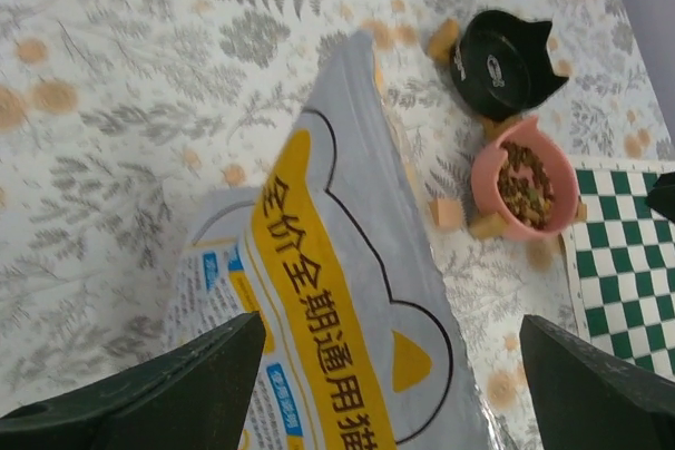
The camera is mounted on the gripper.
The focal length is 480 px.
The pink bowl at (524, 134) lies ahead of the gripper tips, along the gripper axis, by 38 cm.
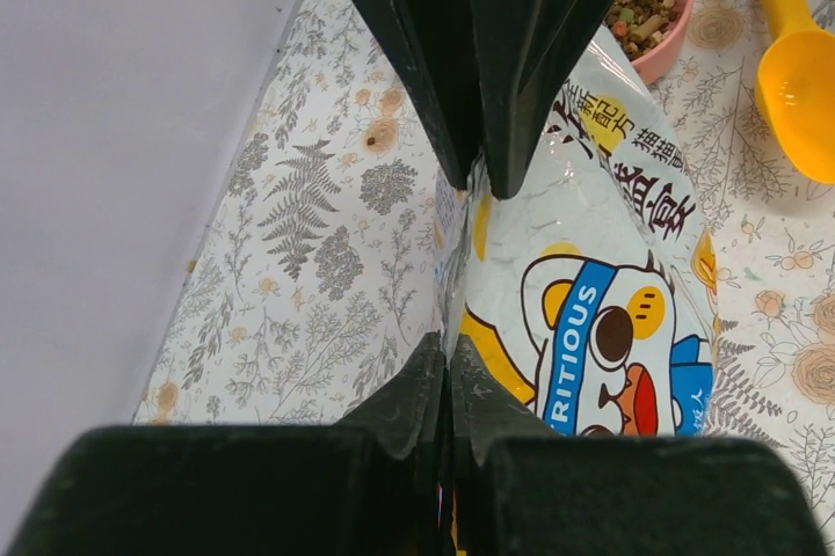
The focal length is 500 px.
The pink bowl at (655, 63) lies ahead of the gripper tips, along the gripper axis, by 30 cm.
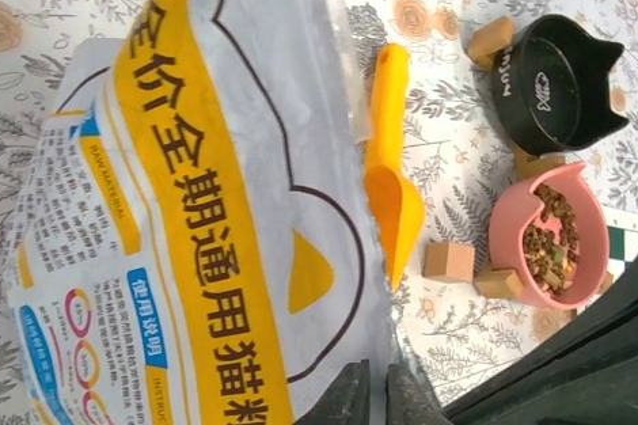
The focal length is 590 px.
The yellow scoop at (395, 198) lies ahead of the gripper tips, along the gripper axis, by 25 cm.
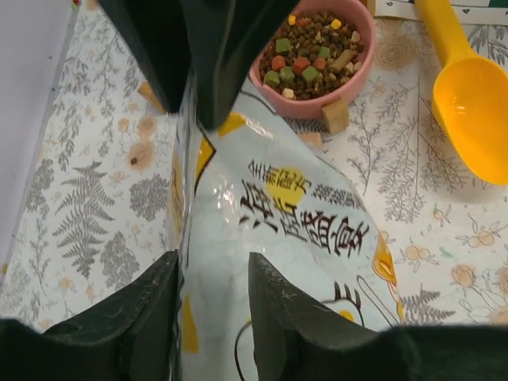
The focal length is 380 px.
The scoop at (480, 114) lies ahead of the gripper tips, along the gripper axis, by 20 cm.
